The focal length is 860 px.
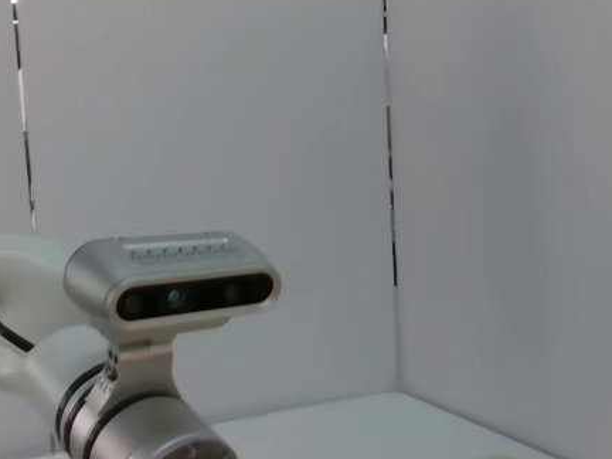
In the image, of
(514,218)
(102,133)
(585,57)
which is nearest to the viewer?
(585,57)

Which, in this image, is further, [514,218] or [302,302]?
[302,302]

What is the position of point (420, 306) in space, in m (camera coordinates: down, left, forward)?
(0.091, -0.134, 0.996)

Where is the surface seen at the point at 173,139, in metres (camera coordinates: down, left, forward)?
(-0.096, 0.141, 0.936)

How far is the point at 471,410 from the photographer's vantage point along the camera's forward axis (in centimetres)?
91.2

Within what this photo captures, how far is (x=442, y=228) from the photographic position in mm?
935

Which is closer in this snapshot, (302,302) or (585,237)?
(585,237)

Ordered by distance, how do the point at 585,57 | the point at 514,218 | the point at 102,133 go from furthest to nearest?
1. the point at 102,133
2. the point at 514,218
3. the point at 585,57

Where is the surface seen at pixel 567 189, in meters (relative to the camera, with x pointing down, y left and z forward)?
(-0.035, -0.228, 0.738)

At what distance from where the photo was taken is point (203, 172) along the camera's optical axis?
0.949m

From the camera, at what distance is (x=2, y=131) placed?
2.882 feet

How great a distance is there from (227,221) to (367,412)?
0.267 m

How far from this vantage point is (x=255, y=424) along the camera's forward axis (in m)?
0.943

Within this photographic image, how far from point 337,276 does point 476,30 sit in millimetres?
332

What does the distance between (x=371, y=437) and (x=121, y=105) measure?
1.410ft

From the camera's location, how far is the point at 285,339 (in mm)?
997

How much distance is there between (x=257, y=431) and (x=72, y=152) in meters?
0.348

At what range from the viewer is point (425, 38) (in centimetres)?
93.3

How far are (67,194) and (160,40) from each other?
188mm

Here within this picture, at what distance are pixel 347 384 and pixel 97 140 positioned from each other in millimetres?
401

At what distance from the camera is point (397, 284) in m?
1.040

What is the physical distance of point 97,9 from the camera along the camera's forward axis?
0.901 m
